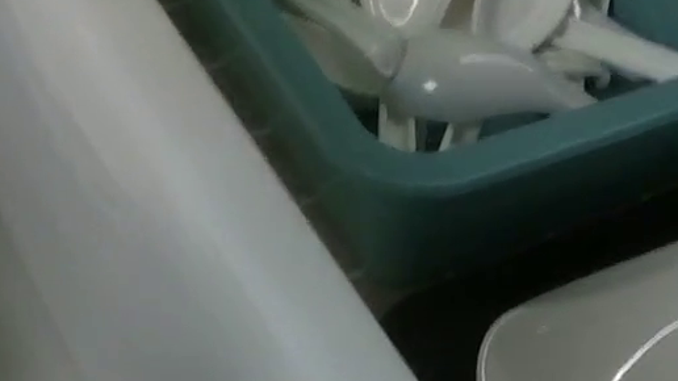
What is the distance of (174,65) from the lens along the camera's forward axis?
0.281 m

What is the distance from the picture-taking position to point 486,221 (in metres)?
0.392

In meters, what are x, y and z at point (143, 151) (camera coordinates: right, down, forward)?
(-0.042, -0.008, 0.272)

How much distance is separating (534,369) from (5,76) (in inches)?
7.07

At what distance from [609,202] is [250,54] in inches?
5.75

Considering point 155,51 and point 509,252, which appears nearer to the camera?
point 155,51

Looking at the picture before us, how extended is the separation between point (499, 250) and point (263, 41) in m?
0.112

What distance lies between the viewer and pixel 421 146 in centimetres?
44.8

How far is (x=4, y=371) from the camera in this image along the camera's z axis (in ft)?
1.295

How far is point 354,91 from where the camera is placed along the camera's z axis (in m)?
0.449

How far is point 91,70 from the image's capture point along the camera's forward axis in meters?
0.288

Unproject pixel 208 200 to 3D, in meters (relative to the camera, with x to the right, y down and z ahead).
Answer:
(-0.027, 0.002, 0.258)

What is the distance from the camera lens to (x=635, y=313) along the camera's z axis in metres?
0.402

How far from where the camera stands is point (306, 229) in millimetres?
256

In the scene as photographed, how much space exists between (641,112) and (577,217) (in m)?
0.071

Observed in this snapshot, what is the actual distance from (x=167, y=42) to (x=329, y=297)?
0.259 feet

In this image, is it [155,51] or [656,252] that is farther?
[656,252]

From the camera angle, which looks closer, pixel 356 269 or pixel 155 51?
pixel 155 51

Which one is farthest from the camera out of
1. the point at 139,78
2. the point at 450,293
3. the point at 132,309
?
the point at 450,293

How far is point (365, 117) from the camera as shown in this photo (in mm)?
456

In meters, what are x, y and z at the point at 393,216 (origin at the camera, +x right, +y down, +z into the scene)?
(0.017, 0.008, 0.371)

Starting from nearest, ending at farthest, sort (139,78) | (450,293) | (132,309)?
(139,78)
(132,309)
(450,293)

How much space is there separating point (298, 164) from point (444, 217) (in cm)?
6.9
